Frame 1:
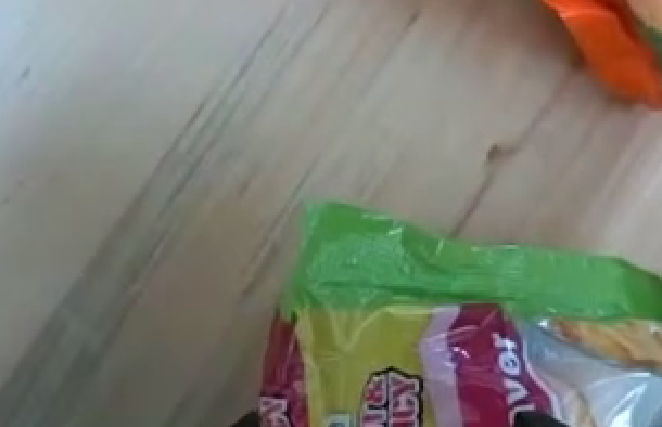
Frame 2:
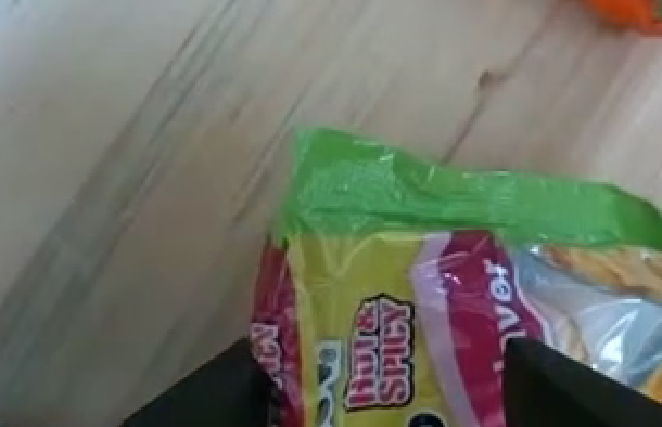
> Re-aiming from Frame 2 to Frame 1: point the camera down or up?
up
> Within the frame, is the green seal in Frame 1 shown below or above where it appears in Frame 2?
below
